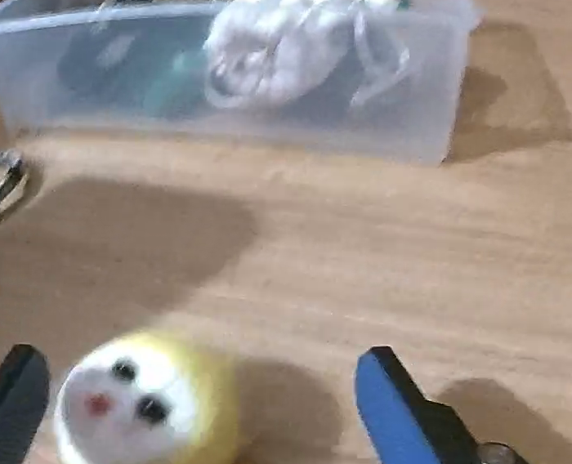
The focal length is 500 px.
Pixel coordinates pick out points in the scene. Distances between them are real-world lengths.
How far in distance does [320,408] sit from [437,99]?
13.5 cm

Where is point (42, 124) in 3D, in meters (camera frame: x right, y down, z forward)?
(-0.141, -0.064, 0.266)

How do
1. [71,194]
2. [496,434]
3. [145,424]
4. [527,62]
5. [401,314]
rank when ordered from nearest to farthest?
[145,424]
[496,434]
[401,314]
[71,194]
[527,62]

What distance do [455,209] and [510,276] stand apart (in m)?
0.040

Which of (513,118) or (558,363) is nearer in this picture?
(558,363)

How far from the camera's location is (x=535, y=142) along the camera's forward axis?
0.237 meters

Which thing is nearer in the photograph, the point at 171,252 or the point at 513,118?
the point at 171,252

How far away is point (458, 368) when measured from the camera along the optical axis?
5.98 inches

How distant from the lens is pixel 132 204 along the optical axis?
0.218 meters

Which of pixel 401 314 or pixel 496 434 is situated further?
pixel 401 314

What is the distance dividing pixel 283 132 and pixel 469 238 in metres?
0.100

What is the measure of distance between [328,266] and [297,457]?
74 mm

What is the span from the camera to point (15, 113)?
0.261 metres

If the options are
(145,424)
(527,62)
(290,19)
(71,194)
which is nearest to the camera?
(145,424)

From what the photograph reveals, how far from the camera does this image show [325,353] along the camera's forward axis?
0.160 meters

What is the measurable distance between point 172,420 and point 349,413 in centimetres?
5.8

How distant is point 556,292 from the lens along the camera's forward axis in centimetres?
17.0

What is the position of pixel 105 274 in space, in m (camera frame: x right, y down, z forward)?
(-0.070, 0.017, 0.188)

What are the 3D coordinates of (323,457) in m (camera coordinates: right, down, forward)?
(0.012, 0.064, 0.134)

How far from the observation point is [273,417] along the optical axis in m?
0.143

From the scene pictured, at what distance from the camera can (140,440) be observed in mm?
103

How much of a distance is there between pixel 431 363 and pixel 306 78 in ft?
0.419

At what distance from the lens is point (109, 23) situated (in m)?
0.207
